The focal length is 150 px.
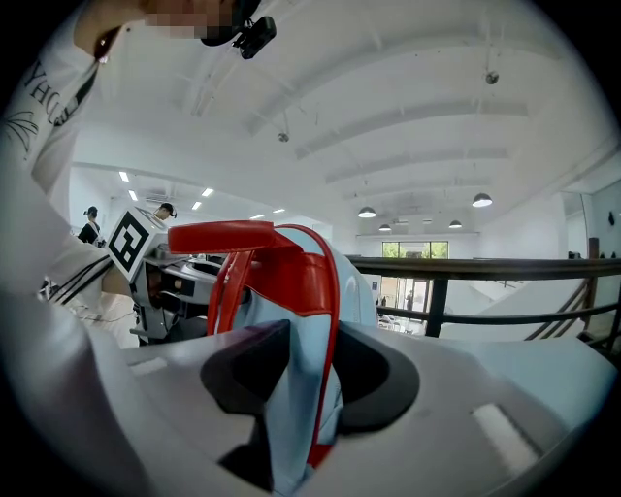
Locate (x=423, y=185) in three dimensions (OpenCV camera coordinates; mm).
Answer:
(4218, -2313, 4482)

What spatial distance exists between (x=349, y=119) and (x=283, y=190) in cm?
280.9

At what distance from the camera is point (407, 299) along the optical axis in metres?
7.318

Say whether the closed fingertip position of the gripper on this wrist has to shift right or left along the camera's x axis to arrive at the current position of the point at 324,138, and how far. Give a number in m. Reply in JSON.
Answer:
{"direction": "right", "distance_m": 0.360}

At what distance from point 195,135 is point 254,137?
1.386 metres

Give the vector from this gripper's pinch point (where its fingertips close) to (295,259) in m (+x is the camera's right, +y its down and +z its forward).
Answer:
(-0.006, -0.043, 0.011)

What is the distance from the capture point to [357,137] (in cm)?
313.4

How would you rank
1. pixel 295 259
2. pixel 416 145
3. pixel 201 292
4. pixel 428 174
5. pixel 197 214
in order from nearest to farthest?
pixel 295 259 → pixel 201 292 → pixel 416 145 → pixel 428 174 → pixel 197 214

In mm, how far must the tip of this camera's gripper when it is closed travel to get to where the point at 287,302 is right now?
16

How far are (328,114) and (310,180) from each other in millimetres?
2617

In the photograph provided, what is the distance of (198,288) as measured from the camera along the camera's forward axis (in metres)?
0.150

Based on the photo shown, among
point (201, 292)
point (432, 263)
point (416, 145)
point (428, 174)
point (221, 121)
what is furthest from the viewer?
point (428, 174)

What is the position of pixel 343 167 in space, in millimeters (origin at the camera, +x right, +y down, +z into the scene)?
(1091, -2739, 4600)

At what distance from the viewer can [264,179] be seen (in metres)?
3.945

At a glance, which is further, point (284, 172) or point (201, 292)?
point (284, 172)

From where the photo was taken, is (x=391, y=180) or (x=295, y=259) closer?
(x=295, y=259)

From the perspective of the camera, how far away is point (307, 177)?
4.936 metres

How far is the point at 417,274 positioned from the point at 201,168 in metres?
4.026

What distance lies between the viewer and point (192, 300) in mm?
147

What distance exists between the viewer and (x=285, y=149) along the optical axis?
12.288ft

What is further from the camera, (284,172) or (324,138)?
(284,172)

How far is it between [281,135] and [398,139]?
9.810 feet

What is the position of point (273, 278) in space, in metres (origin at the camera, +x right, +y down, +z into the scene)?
(-0.033, 0.026, 0.123)

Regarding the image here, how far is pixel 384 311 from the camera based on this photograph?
64.8 centimetres

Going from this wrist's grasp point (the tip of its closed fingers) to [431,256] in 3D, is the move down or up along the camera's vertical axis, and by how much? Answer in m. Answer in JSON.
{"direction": "down", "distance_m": 0.444}

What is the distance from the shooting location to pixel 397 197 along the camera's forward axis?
18.368 ft

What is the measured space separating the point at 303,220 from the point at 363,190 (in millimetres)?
3127
